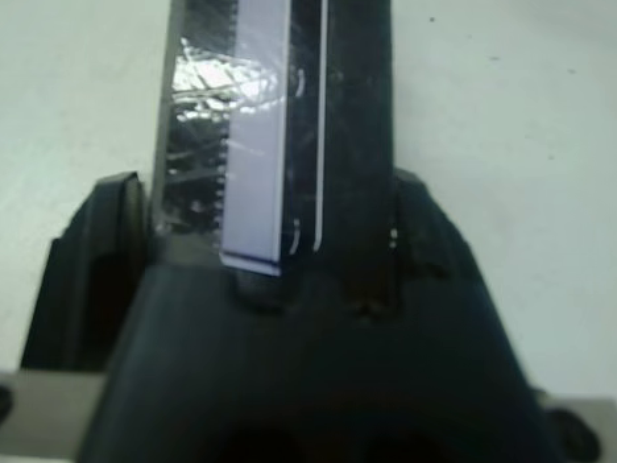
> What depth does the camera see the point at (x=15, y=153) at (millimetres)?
Approx. 114 mm.
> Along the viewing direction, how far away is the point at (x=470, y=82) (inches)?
Approx. 6 in.
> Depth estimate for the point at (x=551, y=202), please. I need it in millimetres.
Approx. 141 mm.
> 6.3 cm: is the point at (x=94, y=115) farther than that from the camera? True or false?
True.
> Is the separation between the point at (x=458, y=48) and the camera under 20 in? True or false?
True.
